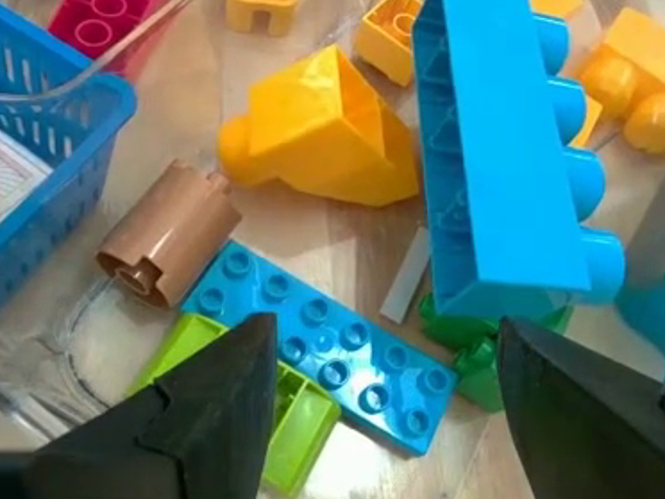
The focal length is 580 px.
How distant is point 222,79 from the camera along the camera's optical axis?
25.6 cm

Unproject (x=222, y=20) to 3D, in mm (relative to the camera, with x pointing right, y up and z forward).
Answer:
(-52, 107, 270)

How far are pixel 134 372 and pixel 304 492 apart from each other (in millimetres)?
70

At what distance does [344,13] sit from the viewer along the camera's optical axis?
292mm

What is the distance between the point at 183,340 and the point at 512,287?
0.10 m

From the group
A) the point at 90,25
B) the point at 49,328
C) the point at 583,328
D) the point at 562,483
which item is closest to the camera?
the point at 562,483

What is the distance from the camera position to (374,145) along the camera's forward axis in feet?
0.69

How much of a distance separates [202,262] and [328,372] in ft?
0.19

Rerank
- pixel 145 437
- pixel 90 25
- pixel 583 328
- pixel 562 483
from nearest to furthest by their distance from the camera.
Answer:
pixel 145 437, pixel 562 483, pixel 90 25, pixel 583 328

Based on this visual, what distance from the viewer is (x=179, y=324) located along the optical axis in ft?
0.62

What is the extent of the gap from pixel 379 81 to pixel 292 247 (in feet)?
0.32

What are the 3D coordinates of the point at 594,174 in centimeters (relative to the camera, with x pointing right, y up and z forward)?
(9.1, 2.6, 20.0)

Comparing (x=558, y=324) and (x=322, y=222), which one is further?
(x=322, y=222)

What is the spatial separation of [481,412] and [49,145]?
0.605 ft

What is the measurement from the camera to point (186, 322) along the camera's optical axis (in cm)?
18.7

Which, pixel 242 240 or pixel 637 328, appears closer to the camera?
pixel 242 240

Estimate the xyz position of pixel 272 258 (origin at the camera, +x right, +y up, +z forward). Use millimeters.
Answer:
(-23, -3, 226)

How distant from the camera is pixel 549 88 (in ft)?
0.68

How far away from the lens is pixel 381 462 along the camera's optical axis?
0.670 ft

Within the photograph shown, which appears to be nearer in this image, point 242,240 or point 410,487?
point 410,487

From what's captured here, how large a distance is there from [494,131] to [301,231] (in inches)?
3.34

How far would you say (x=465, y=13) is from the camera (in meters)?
0.21

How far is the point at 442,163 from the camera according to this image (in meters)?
0.20
